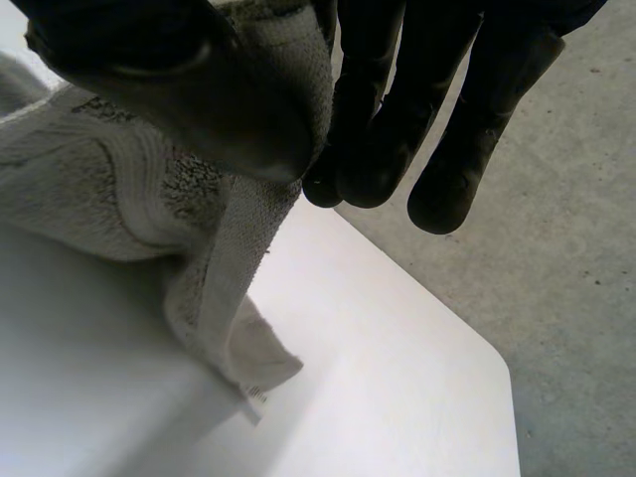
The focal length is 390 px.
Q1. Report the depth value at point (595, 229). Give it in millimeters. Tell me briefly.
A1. Roughly 632mm.

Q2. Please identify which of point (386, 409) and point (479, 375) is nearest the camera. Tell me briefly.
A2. That would be point (386, 409).

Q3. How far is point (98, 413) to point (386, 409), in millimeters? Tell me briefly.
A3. Around 287mm, point to point.

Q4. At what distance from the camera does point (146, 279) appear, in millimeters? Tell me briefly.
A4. Point (146, 279) sits about 362mm away.

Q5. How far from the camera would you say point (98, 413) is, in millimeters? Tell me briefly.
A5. That's 272mm.

